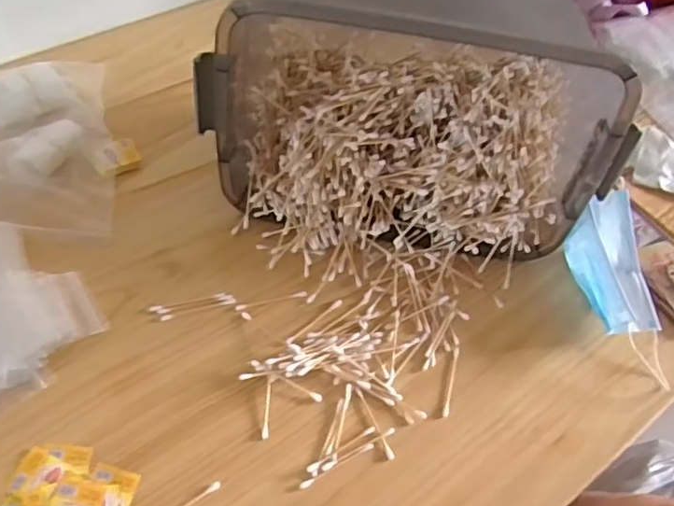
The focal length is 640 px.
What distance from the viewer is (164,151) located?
732 mm

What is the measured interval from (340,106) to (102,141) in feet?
0.890

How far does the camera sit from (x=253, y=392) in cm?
57.7

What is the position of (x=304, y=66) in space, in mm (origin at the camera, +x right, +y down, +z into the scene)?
(-35, -202, 684)

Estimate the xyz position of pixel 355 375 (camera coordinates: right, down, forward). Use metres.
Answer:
(0.017, 0.113, 0.591)

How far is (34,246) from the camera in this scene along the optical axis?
0.622 metres

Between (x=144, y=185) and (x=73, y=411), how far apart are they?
0.842ft

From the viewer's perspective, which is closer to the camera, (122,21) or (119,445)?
(119,445)

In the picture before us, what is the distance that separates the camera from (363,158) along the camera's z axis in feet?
2.153

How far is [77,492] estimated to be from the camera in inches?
20.25

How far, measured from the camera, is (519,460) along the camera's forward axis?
1.827 ft

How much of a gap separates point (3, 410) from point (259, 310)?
23.5cm

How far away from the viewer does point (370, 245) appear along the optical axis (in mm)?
673

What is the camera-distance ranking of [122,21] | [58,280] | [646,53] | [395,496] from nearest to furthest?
[395,496] → [58,280] → [122,21] → [646,53]

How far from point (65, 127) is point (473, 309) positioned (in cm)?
47.2

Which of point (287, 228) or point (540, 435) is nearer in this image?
point (540, 435)

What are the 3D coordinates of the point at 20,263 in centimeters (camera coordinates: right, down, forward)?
(-30.1, 1.0, 60.7)

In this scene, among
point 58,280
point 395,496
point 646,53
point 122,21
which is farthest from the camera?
point 646,53

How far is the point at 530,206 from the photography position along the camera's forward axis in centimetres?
63.7

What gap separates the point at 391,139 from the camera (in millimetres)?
651

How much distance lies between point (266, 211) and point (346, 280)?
0.112 metres

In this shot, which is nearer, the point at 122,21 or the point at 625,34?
the point at 122,21

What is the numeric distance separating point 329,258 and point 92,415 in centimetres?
26.6
